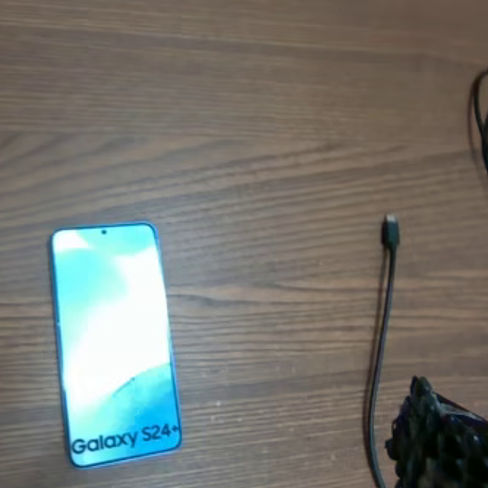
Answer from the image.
how long is the thing, the phone
No need to be exact. Answer: 0.16 m
Looking at the picture, what's the actual width of the phone? No need to be exact. Answer: 0.07 m
For this image, determine the depth of the phone. No need to be exact. Answer: 0.33 m
